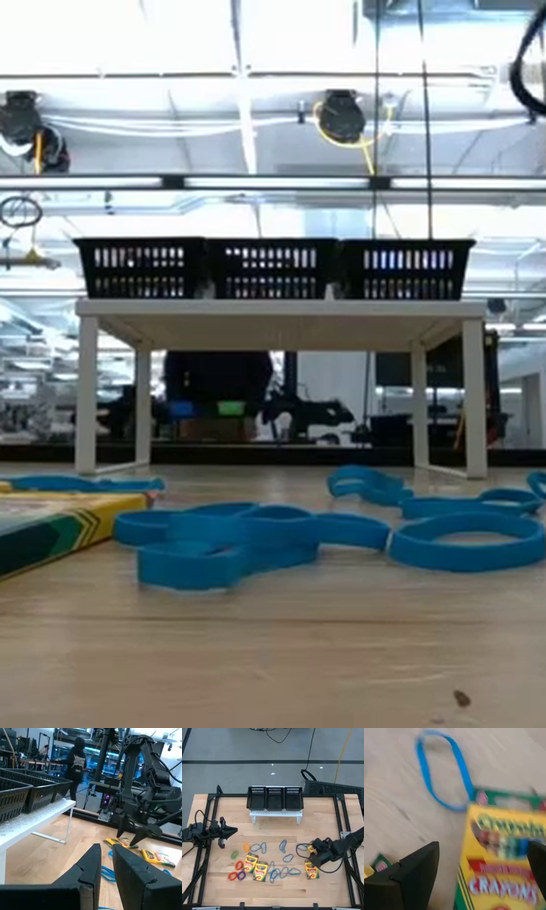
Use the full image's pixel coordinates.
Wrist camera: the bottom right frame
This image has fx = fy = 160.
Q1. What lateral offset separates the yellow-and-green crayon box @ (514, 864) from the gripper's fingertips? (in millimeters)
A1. Right by 26 mm

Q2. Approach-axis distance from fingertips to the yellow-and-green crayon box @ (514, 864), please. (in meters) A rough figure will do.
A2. 0.01 m

